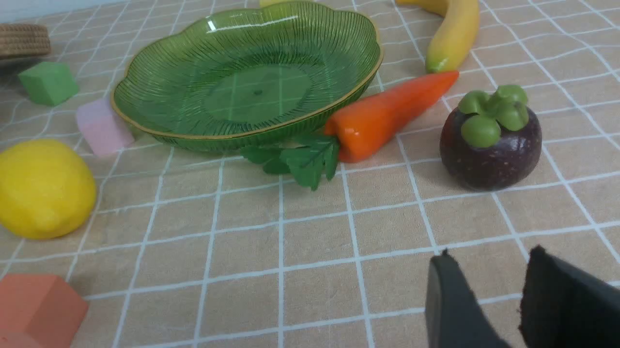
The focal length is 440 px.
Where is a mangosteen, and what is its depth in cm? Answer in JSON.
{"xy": [491, 134], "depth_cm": 26.6}
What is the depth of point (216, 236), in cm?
30.6
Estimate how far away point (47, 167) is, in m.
0.299
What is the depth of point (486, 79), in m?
0.400
